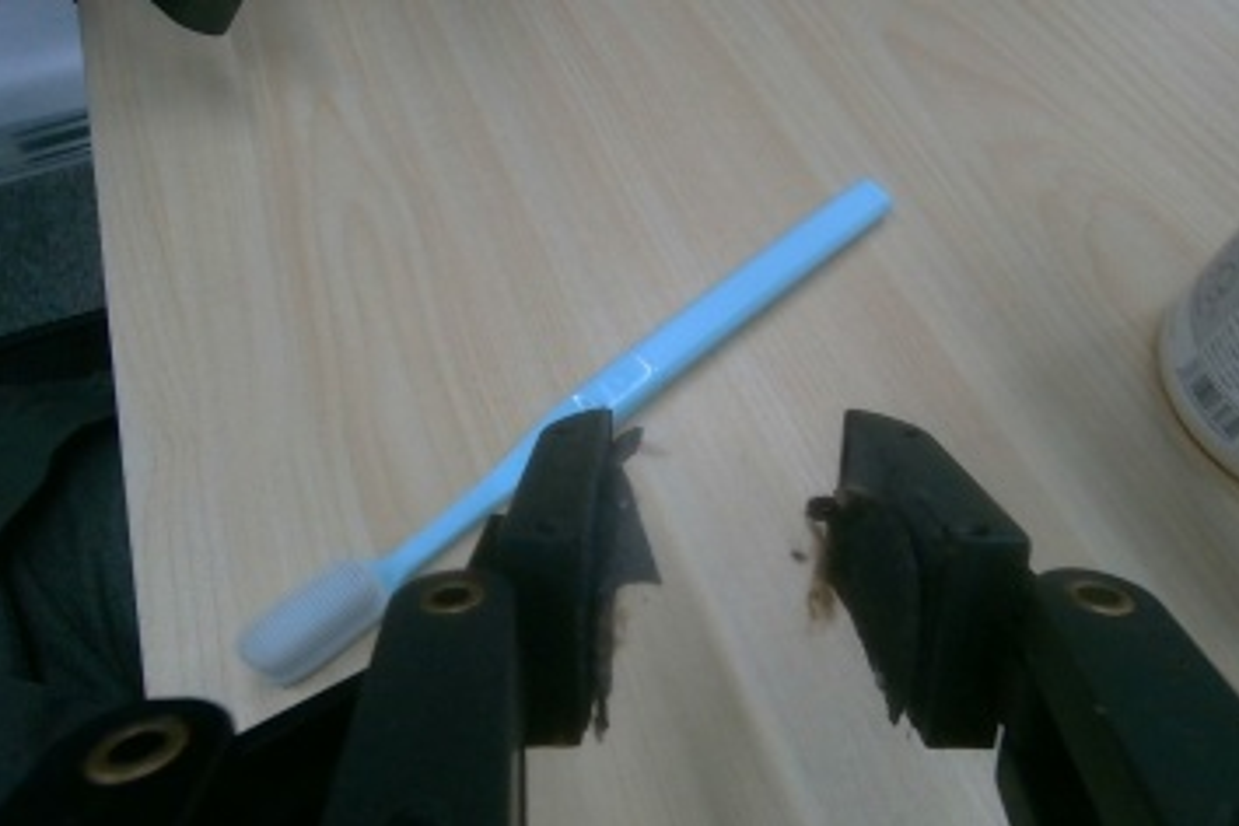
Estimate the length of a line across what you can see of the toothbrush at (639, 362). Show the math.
True span ≈ 18.2 cm
Edges: (257, 669), (864, 183)
Span in pixels = √((864 - 257)² + (669 - 183)²) = 778 px
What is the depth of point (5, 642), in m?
0.25
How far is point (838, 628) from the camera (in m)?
0.15
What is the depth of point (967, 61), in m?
0.23
